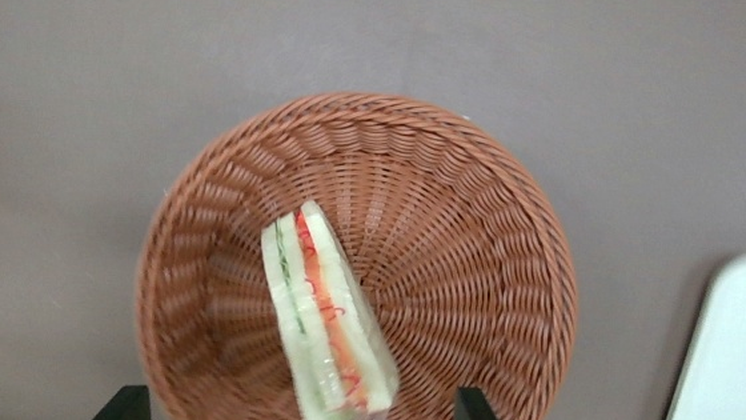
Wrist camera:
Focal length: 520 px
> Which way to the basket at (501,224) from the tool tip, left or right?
right
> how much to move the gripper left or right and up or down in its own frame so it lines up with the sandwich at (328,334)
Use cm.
right: 0.4, down: 2.8
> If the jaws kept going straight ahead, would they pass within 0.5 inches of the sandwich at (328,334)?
nope
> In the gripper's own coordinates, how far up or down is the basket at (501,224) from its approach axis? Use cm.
up: 2.3
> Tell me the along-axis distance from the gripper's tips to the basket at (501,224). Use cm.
19.9
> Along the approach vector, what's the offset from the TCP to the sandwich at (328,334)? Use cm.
12.8
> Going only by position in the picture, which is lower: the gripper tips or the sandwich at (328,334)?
the gripper tips
